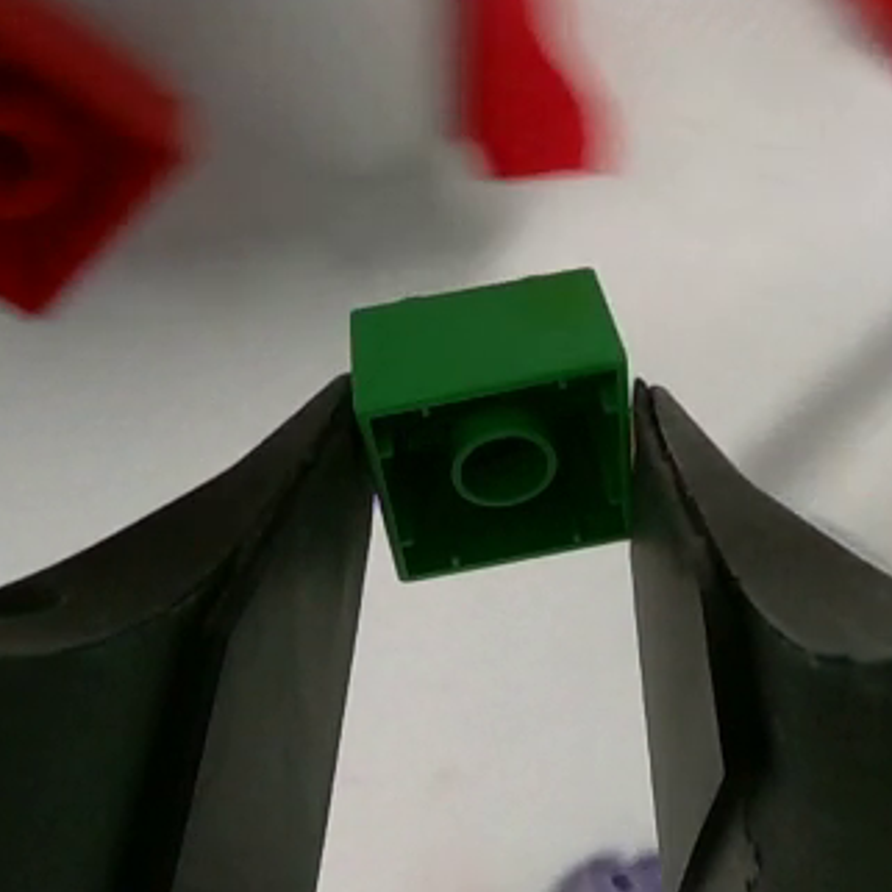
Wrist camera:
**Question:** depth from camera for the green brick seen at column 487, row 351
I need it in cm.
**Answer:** About 13.4 cm.

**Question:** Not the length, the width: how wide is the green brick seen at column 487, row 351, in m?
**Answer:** About 0.033 m.

